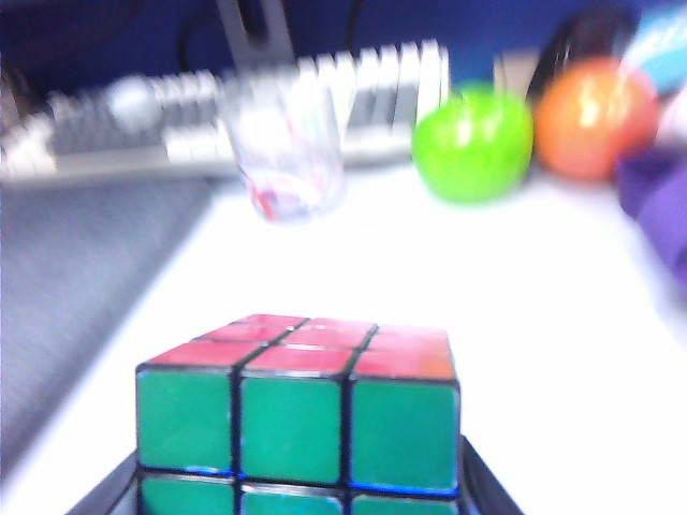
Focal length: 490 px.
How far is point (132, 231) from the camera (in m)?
0.355
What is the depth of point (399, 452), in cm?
8.1
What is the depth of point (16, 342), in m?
0.271
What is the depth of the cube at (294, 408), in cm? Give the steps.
Actual span ≈ 2.4 cm
Opposite edges: (290, 481), (298, 347)
Apparent span = sqrt((298 - 290)^2 + (481 - 347)^2) = 134 px
Depth = focal length * actual span / apparent span = 490 * 2.4 / 134 = 8.8 cm
